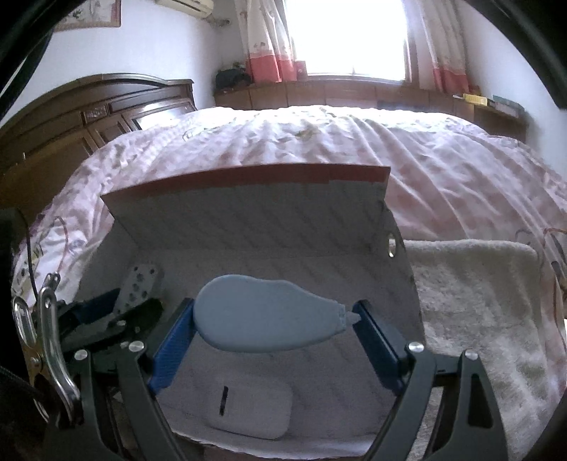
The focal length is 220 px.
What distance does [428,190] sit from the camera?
0.229 meters

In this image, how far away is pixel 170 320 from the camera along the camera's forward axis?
0.289ft

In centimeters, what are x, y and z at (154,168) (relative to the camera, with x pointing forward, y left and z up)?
(40.5, 26.3, 16.2)

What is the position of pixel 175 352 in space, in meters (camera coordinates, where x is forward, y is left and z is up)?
(0.078, 0.043, -0.047)

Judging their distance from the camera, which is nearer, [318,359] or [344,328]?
[344,328]

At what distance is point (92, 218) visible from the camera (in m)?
0.397

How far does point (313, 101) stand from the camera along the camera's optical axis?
1800 mm

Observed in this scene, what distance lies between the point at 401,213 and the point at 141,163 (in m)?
0.642

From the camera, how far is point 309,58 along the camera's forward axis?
1.853 m

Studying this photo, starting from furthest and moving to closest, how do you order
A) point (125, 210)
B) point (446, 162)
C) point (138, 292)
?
point (446, 162) > point (125, 210) > point (138, 292)

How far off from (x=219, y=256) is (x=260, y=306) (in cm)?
12.3

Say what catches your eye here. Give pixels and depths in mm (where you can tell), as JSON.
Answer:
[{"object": "cream fleece towel", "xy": [478, 301]}, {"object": "pale blue correction tape dispenser", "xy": [262, 321], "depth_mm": 97}, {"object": "dark wooden headboard", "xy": [89, 117]}]

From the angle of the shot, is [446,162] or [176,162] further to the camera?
[176,162]

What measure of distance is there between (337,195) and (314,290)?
0.253ft

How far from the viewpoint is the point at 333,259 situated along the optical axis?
0.188 m

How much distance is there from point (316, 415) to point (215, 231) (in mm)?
174

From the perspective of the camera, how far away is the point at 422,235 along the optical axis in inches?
7.76

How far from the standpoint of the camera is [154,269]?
0.172 m
